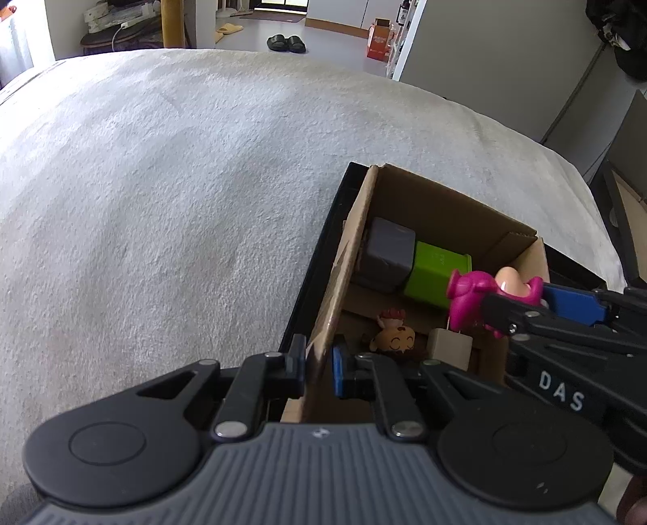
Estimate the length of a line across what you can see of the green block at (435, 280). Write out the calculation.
Actual size ≈ 4.4 cm
Opposite edges: (429, 304), (445, 249)
Size in the image = √((445 − 429)² + (304 − 249)²) = 57 px
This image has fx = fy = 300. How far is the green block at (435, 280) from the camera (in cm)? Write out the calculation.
Depth = focal length × actual size / size in the image = 300 × 4.4 / 57 = 23.2 cm
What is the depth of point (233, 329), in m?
0.221
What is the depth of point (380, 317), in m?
0.222
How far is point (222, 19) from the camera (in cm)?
185.1
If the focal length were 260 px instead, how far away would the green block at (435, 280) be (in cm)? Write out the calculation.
Depth = focal length × actual size / size in the image = 260 × 4.4 / 57 = 20.1 cm
